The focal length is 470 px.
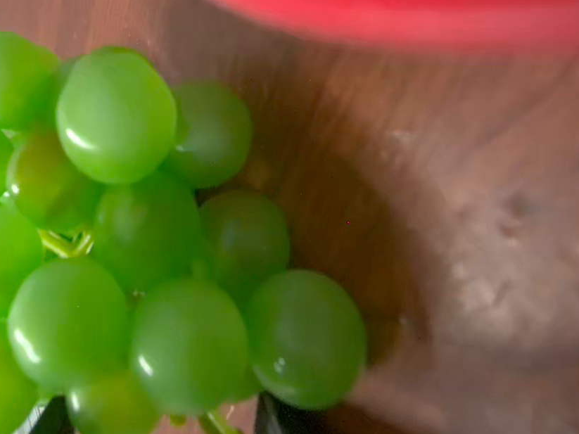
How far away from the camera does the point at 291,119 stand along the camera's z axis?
3.56 inches

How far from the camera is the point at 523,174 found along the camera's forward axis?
0.212 feet

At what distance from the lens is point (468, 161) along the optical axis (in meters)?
0.069

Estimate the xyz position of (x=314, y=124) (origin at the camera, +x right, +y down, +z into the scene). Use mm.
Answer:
(4, -16, 87)

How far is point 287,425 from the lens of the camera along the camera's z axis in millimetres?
88

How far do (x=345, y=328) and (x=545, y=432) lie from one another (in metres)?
0.025

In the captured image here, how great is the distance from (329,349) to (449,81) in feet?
0.133

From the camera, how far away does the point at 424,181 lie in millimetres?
74

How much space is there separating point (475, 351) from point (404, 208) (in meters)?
0.019

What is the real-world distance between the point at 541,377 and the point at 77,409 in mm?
66

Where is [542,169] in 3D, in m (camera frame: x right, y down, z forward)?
(0.027, -0.006, 0.063)

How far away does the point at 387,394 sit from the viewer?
0.084 m

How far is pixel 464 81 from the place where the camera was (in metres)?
0.067

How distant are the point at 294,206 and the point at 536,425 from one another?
0.044 meters

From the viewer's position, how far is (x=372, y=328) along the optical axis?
0.084m

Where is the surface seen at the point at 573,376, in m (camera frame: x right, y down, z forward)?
(0.030, 0.016, 0.065)

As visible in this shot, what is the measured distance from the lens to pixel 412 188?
75 mm
